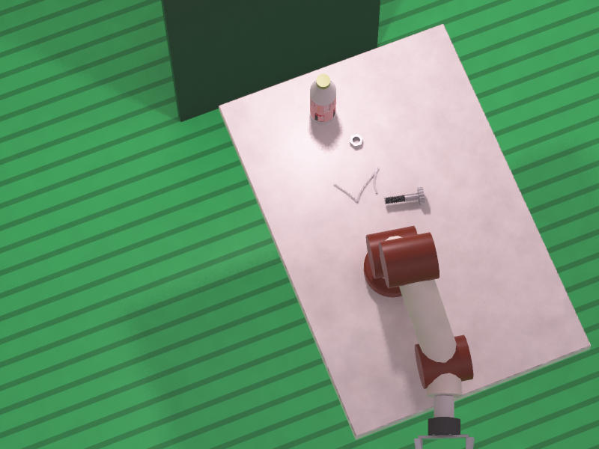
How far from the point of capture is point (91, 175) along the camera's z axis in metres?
5.67

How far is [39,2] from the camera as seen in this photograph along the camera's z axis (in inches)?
229.84

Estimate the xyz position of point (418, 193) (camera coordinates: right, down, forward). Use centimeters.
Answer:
(25.5, -6.7, 468.6)

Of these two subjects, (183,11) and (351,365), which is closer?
(351,365)

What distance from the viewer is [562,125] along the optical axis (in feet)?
18.74

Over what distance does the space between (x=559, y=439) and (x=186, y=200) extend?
1.13m

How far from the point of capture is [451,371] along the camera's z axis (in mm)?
4424

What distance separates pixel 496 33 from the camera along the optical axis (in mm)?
5801

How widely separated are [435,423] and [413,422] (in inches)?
40.95

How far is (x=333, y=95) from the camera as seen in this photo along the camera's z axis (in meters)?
4.65

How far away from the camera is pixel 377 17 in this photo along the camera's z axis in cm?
558.7

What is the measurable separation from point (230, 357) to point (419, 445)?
1159 millimetres

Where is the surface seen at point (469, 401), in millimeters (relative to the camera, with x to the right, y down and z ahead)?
(425, 444, 5462)

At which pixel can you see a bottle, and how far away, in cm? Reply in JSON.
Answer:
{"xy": [323, 99], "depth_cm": 464.5}

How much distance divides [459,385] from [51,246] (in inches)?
60.61

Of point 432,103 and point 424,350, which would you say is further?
point 432,103

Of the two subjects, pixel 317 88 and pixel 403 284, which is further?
pixel 317 88

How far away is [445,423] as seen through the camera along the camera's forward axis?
4.40 meters
